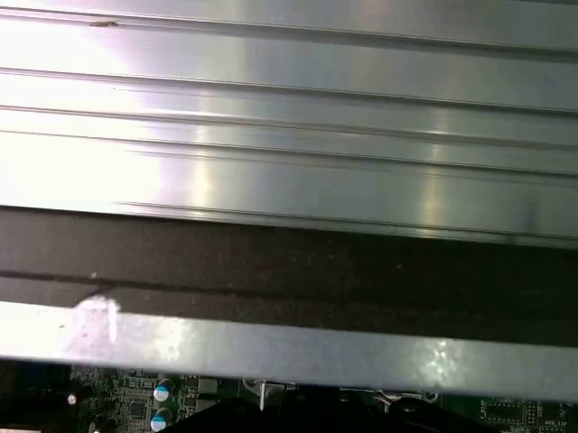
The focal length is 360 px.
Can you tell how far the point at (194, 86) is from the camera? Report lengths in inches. approximately 8.8 inches
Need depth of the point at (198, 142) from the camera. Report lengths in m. approximately 0.220 metres
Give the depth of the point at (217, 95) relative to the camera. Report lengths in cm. approximately 22.2 centimetres
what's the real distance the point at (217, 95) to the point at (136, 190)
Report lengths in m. approximately 0.077 metres
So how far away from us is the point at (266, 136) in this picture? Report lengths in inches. approximately 8.6 inches
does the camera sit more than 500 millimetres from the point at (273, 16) nope
